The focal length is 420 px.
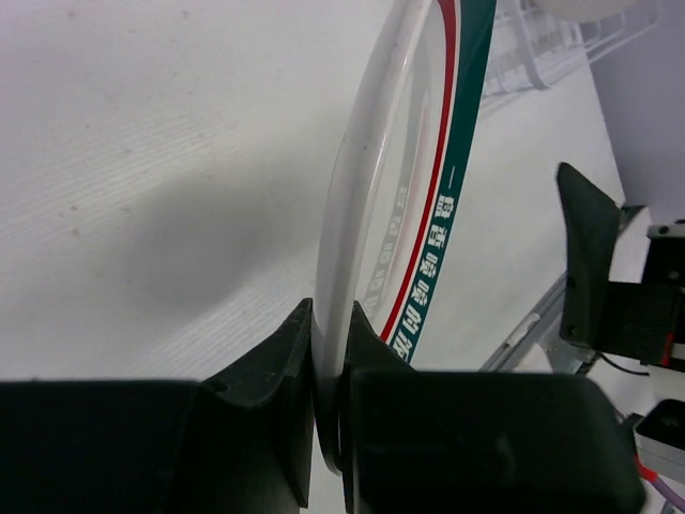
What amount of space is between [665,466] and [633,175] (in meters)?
0.65

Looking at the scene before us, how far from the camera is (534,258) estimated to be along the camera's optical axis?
1.812 ft

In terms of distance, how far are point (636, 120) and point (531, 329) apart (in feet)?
1.35

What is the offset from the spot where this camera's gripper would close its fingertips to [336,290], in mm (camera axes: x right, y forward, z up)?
(4, -51, 10)

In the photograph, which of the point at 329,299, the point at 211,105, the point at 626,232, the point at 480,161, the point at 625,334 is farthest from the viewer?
the point at 626,232

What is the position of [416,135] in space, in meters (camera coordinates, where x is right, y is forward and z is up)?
(0.038, 0.225, 0.069)

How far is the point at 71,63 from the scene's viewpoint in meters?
0.27

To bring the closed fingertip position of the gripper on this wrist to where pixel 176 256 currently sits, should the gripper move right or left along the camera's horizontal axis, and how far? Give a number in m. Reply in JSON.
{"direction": "left", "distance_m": 0.117}

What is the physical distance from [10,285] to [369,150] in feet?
0.86

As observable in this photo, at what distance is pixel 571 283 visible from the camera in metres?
0.28

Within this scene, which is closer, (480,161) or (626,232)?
(480,161)

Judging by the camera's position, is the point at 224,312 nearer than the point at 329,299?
No

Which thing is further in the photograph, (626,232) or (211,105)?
(626,232)

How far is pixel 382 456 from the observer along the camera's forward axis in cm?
3.2

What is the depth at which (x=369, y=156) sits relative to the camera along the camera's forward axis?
0.09m

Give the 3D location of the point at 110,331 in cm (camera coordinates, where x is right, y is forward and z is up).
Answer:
(-15.7, 27.8, -4.6)

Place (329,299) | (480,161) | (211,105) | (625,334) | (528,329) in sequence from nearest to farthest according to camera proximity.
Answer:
1. (329,299)
2. (625,334)
3. (211,105)
4. (480,161)
5. (528,329)

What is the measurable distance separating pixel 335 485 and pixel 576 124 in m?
0.59

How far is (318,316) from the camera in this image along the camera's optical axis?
0.339ft

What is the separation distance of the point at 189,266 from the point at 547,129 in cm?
50.9

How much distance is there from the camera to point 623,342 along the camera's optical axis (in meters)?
0.27

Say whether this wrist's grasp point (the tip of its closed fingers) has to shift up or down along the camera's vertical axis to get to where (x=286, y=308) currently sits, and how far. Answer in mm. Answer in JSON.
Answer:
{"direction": "down", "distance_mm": 22}

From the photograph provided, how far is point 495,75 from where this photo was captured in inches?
19.90

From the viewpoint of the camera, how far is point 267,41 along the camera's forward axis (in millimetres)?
341

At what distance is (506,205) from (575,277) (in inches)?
10.25

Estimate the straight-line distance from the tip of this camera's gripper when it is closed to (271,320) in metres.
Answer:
0.20

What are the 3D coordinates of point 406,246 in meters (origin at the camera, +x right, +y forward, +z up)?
(0.034, 0.236, 0.009)
